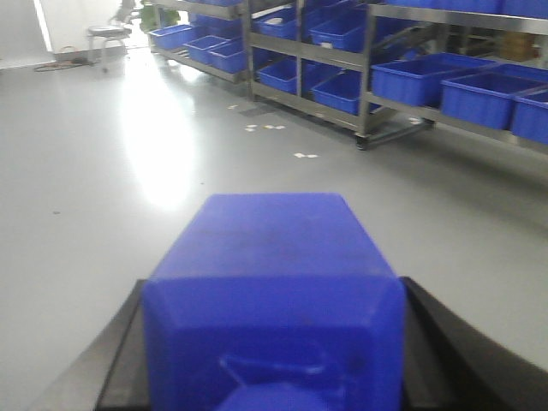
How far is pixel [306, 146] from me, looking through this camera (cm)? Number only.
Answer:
270.9
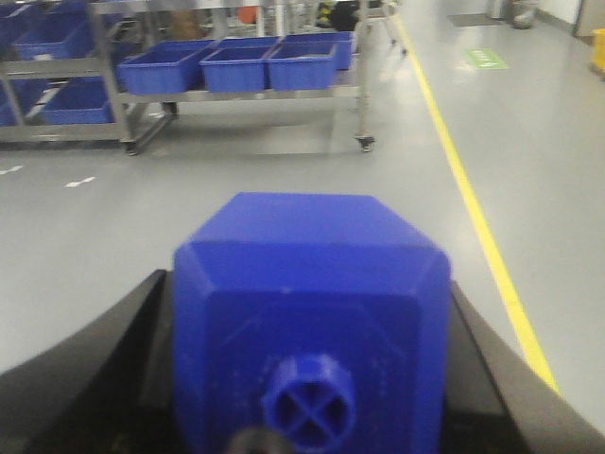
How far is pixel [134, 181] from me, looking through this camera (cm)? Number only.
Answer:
245.1
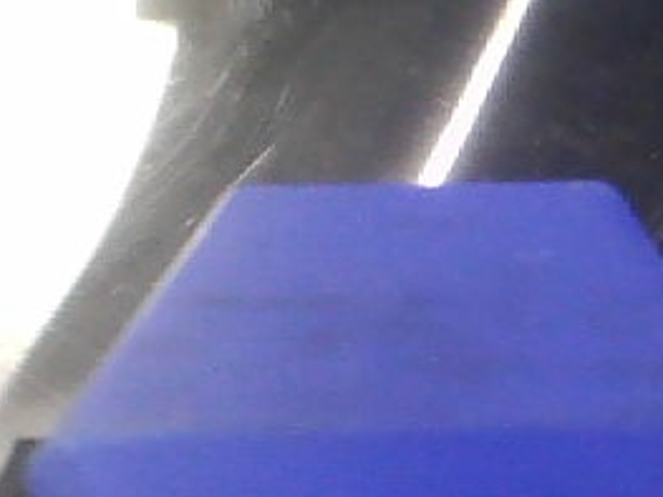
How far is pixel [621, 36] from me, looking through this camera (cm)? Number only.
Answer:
38.5
